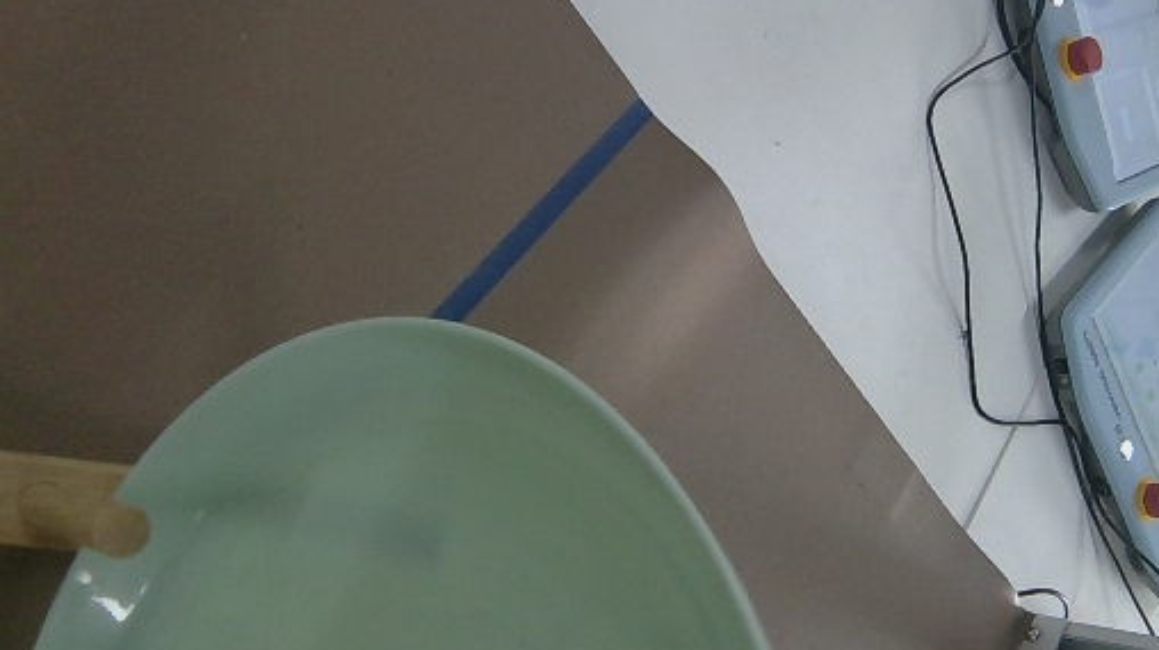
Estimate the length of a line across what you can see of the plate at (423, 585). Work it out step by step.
True size: about 14.5 cm
Edges: (74, 565), (728, 565)
Size in pixels = 728 - 74 = 654 px
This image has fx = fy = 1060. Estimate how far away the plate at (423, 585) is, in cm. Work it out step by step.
Depth = focal length * true size / size in pixels = 1060 * 14.5 / 654 = 23.5 cm
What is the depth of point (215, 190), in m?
0.347
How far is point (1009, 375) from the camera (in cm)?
81.1
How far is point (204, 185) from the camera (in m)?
0.345
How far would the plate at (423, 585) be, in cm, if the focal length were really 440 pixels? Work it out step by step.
Depth = focal length * true size / size in pixels = 440 * 14.5 / 654 = 9.8 cm
